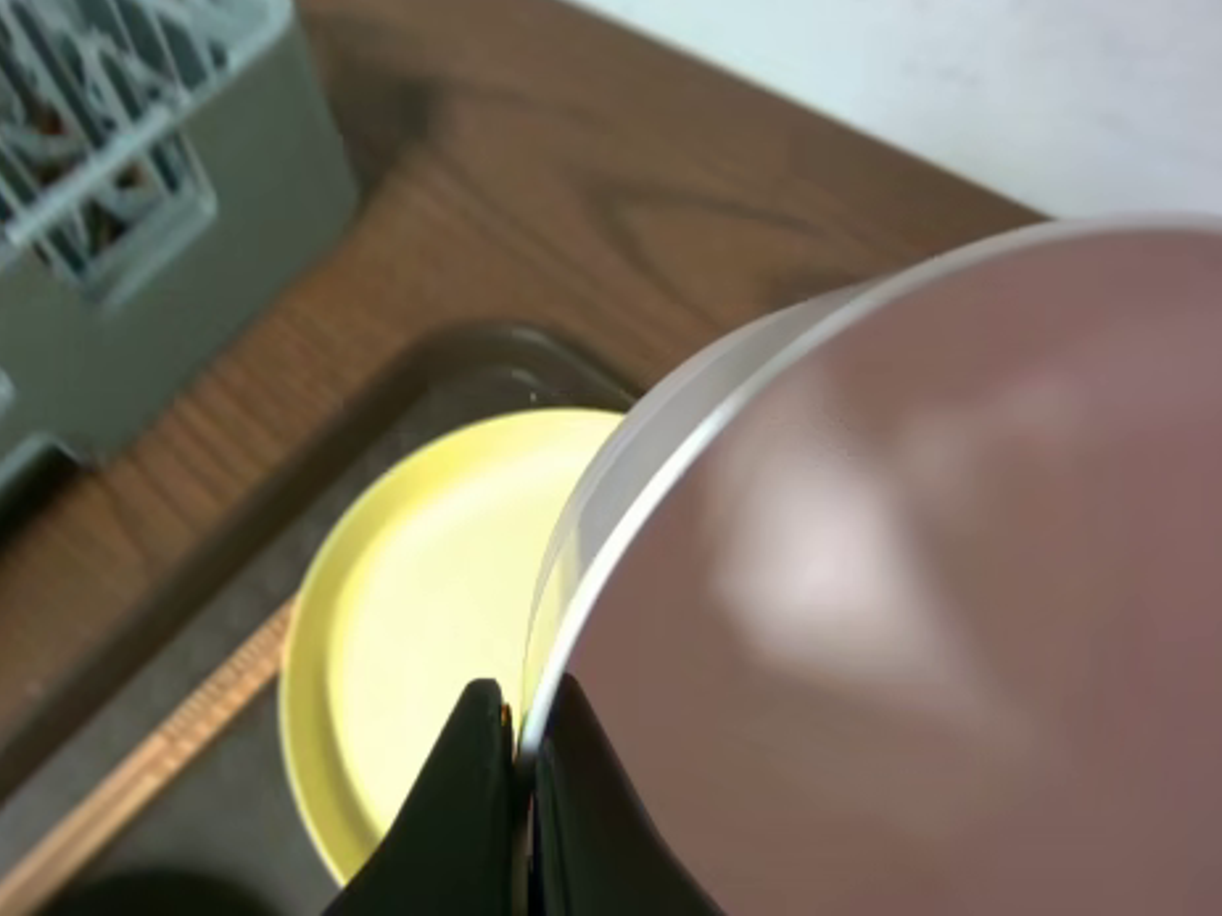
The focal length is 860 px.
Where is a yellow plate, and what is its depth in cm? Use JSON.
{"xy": [415, 597], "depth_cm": 29.7}
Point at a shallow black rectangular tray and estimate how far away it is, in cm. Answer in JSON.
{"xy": [223, 832], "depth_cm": 27.2}
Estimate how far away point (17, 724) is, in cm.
28.9
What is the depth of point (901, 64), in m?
0.368
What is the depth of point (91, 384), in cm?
30.9
